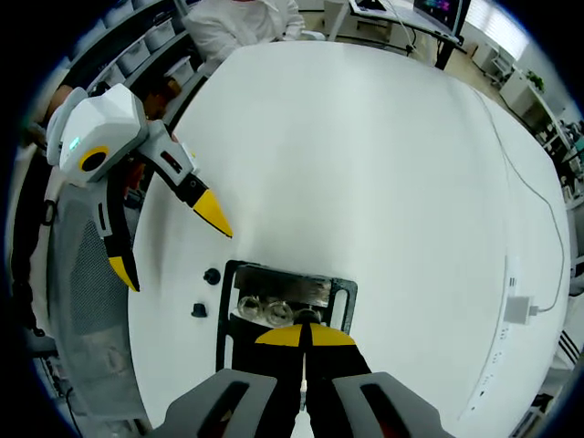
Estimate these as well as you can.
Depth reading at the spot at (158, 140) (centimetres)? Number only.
11.3
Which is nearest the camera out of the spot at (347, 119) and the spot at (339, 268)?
spot at (339, 268)
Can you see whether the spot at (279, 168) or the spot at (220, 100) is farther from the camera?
spot at (220, 100)
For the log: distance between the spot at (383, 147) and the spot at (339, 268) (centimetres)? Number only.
16.1
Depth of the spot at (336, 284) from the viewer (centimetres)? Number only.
18.2
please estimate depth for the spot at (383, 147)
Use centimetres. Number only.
21.3
